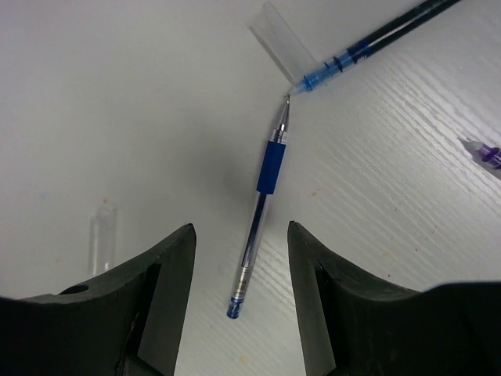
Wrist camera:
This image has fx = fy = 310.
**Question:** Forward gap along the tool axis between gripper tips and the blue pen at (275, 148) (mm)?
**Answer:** 44 millimetres

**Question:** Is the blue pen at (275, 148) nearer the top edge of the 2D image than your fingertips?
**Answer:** yes

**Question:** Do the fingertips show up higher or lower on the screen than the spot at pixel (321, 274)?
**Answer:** higher

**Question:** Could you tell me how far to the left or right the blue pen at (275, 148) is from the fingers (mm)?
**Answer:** 18 millimetres to the right

